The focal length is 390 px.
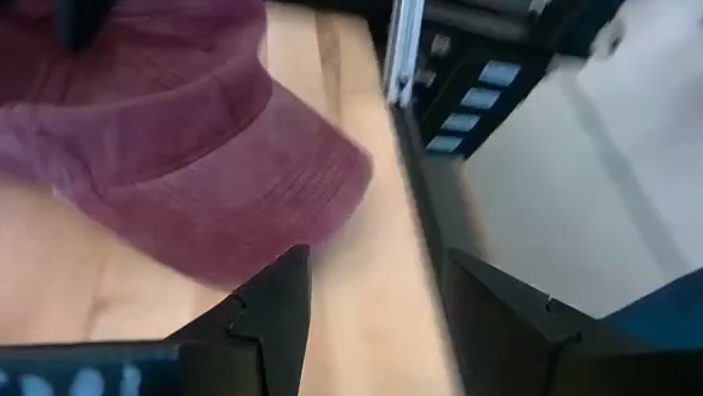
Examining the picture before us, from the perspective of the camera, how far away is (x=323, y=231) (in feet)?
0.67

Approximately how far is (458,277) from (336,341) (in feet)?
0.40

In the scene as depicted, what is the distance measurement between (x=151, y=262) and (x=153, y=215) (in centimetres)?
2.7

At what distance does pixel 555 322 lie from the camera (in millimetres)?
66

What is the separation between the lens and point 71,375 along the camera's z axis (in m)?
0.04

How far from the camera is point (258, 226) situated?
197 millimetres

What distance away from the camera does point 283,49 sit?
305 millimetres

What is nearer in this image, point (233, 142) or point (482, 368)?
point (482, 368)

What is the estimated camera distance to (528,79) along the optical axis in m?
0.46

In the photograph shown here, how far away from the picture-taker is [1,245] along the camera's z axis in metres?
0.18

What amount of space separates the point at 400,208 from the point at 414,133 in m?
0.06

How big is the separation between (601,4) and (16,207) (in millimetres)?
519

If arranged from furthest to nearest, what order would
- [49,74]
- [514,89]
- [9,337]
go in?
[514,89] → [49,74] → [9,337]

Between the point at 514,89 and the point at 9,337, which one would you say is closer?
the point at 9,337

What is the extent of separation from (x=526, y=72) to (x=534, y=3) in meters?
0.07

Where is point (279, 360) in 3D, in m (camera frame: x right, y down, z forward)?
(-0.013, 0.030, 0.072)

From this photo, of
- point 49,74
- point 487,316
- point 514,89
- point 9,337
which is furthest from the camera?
point 514,89

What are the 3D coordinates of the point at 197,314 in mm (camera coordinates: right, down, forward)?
(-75, 56, 188)

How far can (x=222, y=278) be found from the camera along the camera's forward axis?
192 mm

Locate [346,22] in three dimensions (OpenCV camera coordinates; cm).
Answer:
(-0.4, -15.5, 34.5)

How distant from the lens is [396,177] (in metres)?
0.27

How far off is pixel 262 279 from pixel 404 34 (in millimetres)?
253

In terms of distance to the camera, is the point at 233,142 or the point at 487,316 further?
the point at 233,142
